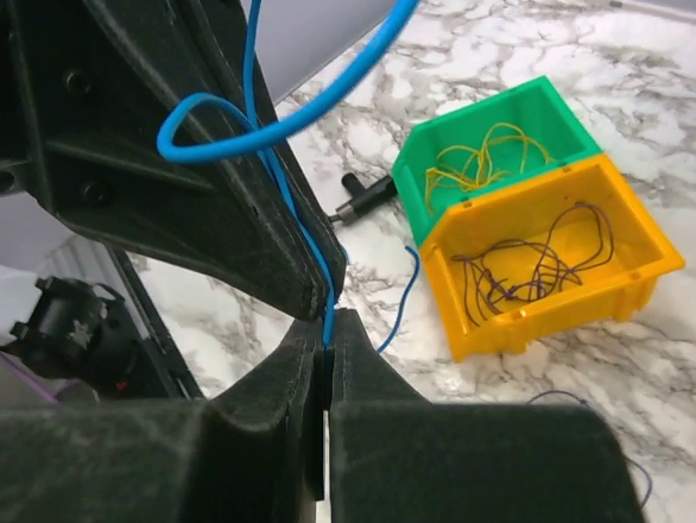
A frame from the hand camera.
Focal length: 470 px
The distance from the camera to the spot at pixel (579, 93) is 546 millimetres.
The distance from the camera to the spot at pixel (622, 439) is 349 millimetres.
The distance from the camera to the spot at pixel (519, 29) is 643 millimetres.
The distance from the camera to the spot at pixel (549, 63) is 587 millimetres.
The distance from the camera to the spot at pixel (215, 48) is 111 millimetres.
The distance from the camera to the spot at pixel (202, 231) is 119 millimetres.
